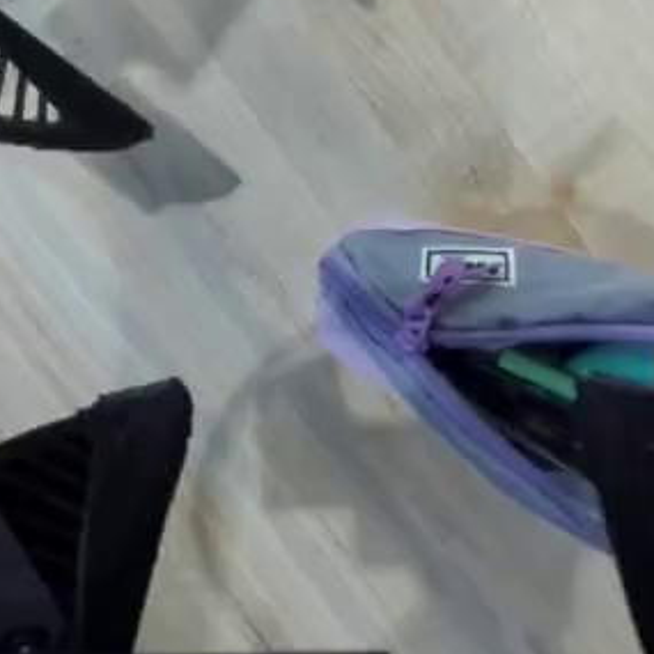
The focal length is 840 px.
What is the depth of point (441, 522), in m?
0.415
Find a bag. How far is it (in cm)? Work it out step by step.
Location: (483, 320)
Edges: (497, 485), (627, 268)
Span in the image = √((627 − 497)² + (485 − 268)²) = 253 px
Real span ≈ 10.3 cm
Distance = focal length × real span ÷ span in the image = 840 × 10.3 ÷ 253 = 34.2 cm
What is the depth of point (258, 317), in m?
0.411
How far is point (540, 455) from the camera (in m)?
0.352
